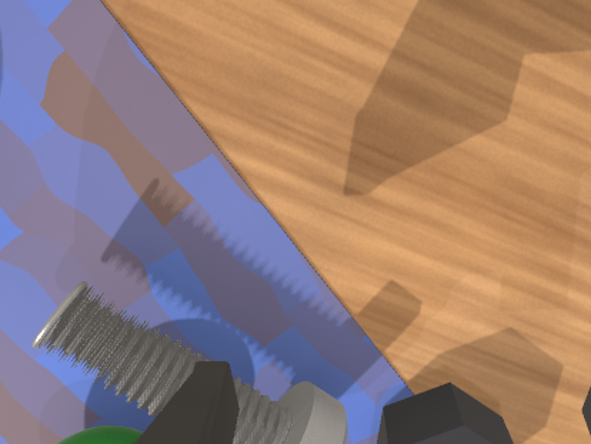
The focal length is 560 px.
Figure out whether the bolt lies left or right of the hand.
Left.

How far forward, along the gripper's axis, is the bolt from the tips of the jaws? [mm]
Approximately 9 millimetres.

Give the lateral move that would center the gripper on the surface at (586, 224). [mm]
Right 53 millimetres.

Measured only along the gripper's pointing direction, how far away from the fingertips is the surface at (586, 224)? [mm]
Approximately 52 millimetres.

